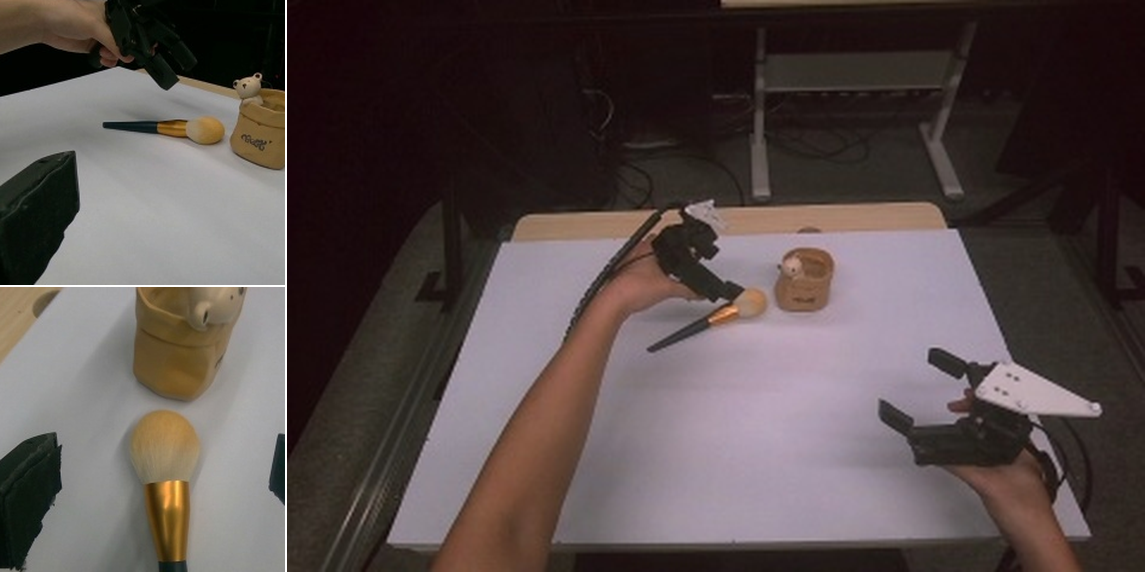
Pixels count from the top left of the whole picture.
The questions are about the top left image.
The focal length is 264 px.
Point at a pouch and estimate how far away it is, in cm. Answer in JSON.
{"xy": [269, 135], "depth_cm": 29.7}
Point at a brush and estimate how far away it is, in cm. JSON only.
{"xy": [164, 126], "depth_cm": 38.6}
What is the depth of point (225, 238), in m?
0.233
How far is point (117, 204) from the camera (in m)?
0.273
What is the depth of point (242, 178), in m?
0.305
